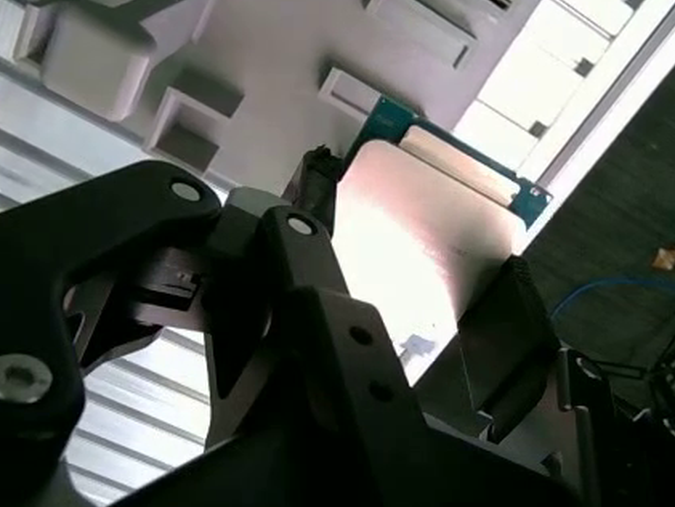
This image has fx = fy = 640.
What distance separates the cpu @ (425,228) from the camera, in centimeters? 16.0 centimetres.
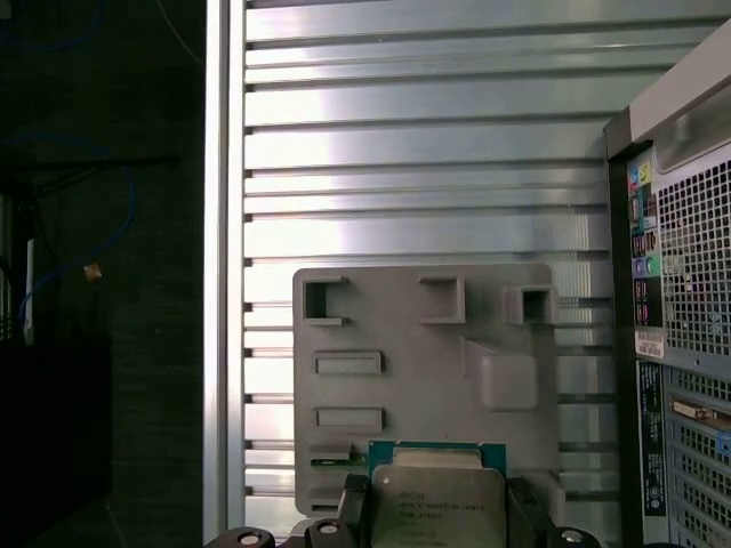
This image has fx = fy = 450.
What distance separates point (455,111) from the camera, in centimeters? 38.5 centimetres.
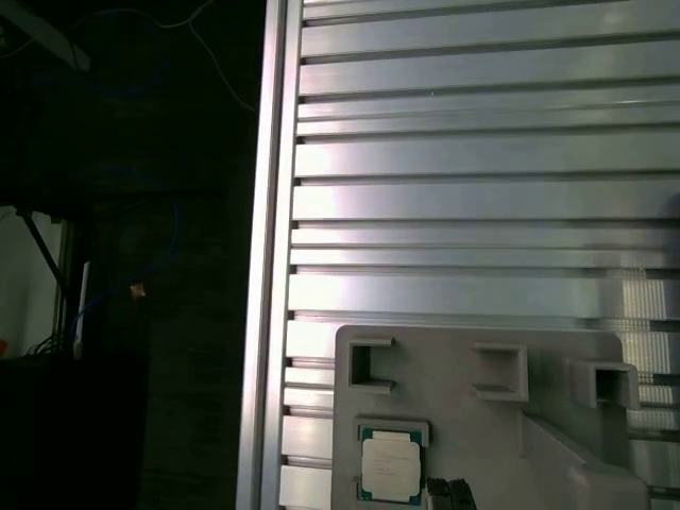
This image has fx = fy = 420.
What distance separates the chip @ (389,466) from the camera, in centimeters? 32.9 centimetres.
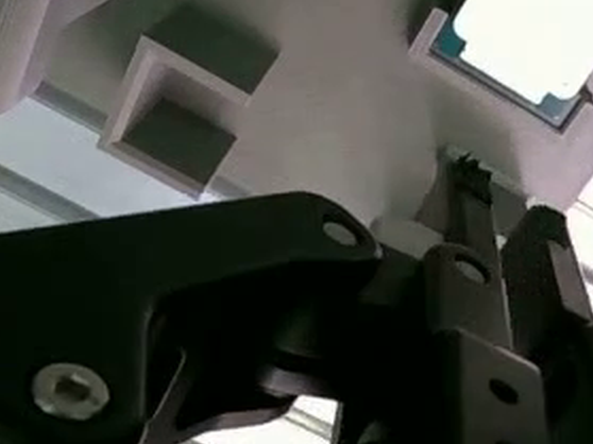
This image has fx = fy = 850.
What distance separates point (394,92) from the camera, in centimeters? 27.2 centimetres.
